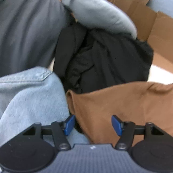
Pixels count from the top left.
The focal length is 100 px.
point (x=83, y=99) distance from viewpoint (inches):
8
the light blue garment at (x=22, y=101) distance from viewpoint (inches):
5
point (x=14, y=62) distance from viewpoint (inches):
7
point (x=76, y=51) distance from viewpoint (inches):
9
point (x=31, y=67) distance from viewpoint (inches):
8
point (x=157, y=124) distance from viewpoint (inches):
8
